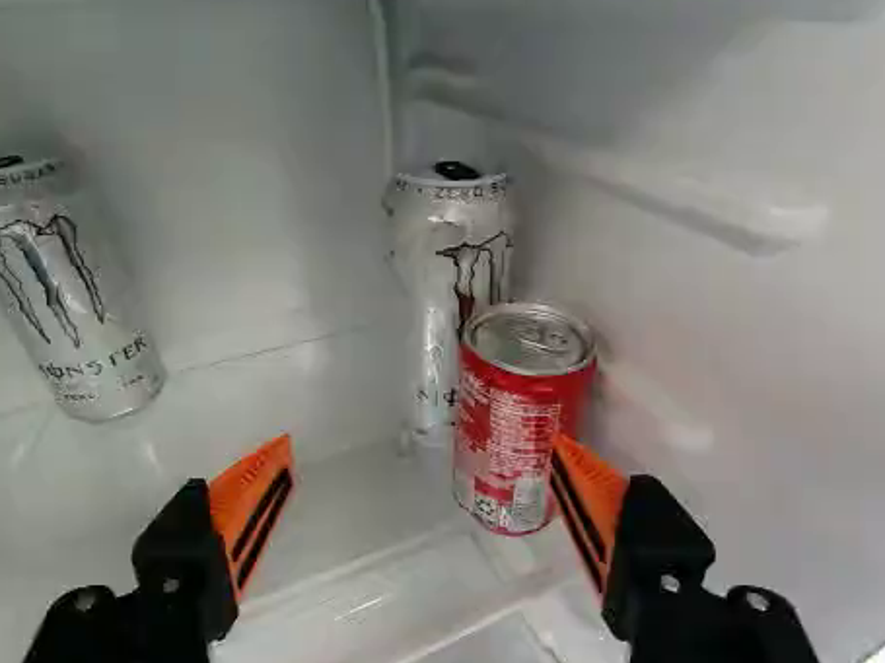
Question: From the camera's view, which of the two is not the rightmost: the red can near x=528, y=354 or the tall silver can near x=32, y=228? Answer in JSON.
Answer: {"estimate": "the tall silver can"}

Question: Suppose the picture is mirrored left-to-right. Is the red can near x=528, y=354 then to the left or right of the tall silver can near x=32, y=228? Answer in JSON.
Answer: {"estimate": "left"}

